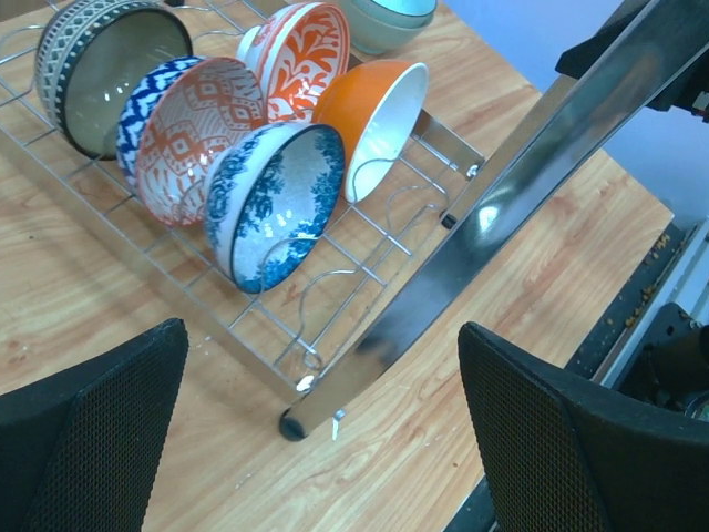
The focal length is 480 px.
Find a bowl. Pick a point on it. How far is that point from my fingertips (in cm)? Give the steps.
Where the fingertips would meet: pixel (320, 330), depth: about 14.9 cm
Bowl: pixel (274, 188), depth: about 32.6 cm
Ahead = object depth - fingertip depth = 32.6 - 14.9 = 17.7 cm
Right of the fingertips: about -3.3 cm
Down from the fingertips: about -7.4 cm
Total distance = sqrt(ahead^2 + right^2 + down^2) = sqrt(17.7^2 + (-3.3)^2 + (-7.4)^2) = 19.5 cm
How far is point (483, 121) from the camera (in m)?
0.586
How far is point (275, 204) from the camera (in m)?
0.332
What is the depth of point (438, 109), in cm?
56.8
